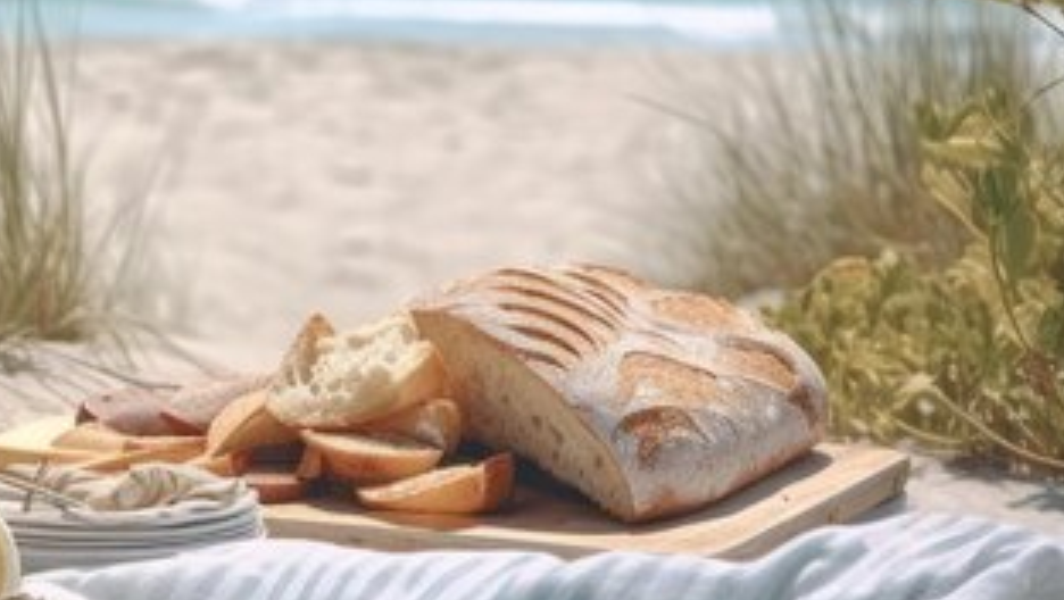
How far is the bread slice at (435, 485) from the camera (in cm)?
323.6
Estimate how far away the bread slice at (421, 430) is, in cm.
337.1
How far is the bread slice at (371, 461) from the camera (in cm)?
329.5
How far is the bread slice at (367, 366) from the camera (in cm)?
338.5
